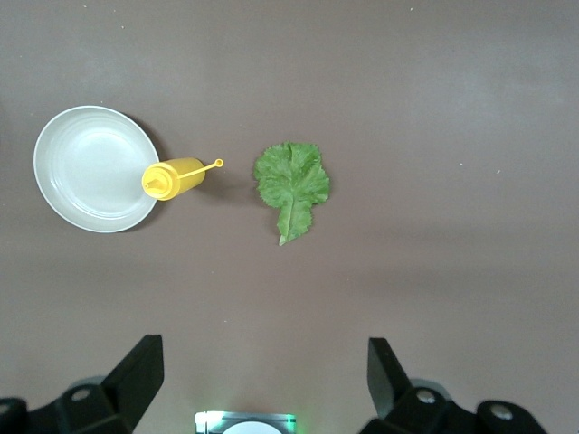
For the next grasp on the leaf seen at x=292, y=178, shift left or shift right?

right

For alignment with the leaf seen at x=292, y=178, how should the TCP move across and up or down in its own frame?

right: 16 mm, then up: 77 mm

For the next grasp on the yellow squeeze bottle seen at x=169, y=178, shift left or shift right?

left

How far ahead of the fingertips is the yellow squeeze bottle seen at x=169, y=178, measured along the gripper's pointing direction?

269 mm

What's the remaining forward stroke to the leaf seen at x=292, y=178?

405 mm

